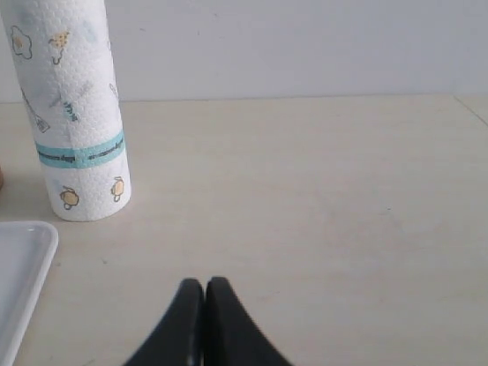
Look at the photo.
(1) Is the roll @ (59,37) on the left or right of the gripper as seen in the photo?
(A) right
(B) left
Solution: (B) left
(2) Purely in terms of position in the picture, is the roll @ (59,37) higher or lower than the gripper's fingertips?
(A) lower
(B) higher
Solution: (B) higher
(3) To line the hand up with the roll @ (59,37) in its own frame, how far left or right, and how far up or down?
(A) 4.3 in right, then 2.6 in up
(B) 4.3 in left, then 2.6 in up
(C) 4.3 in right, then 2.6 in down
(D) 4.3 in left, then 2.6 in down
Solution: (B) 4.3 in left, then 2.6 in up
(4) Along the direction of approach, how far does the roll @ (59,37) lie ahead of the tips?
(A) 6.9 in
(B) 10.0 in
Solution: (B) 10.0 in
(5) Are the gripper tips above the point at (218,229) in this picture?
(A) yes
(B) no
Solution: (B) no
